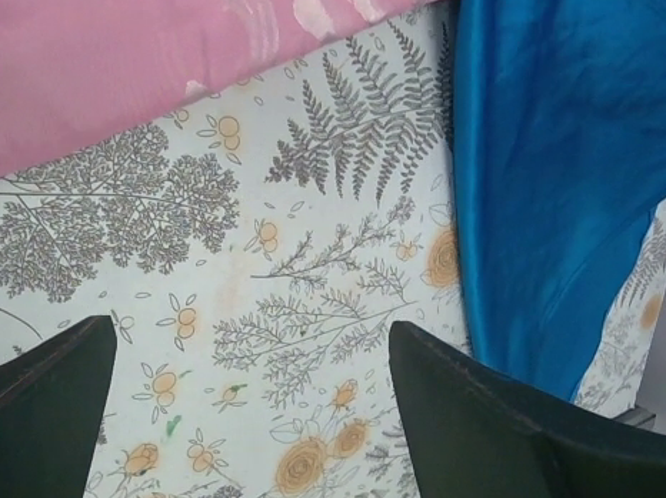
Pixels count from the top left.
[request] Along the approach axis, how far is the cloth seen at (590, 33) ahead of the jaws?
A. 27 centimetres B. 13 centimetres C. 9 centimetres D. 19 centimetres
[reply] A.
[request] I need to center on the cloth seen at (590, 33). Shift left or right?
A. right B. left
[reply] A.
